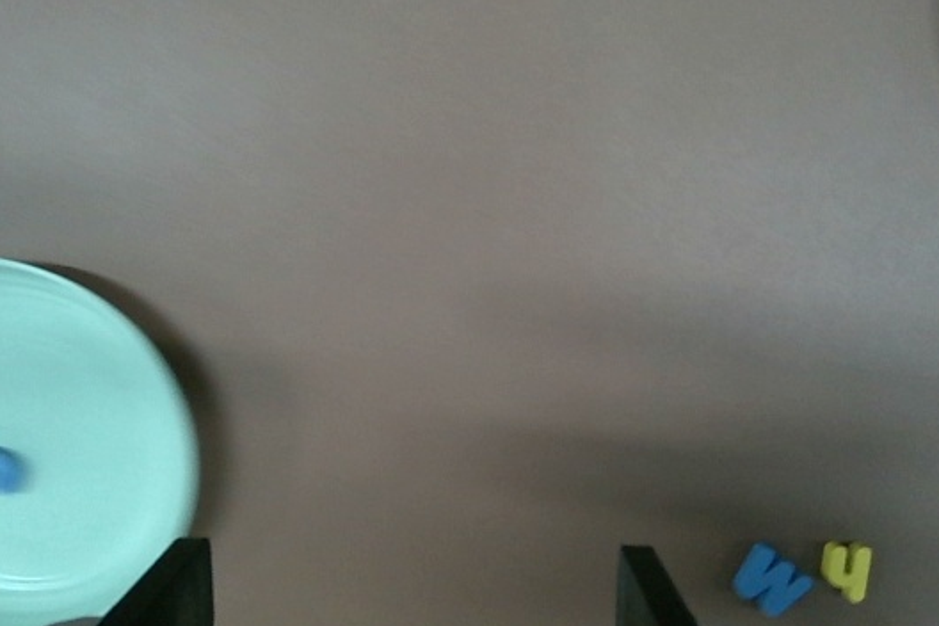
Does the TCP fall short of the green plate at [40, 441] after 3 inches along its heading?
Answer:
Yes.
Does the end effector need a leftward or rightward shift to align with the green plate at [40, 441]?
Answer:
That's left.
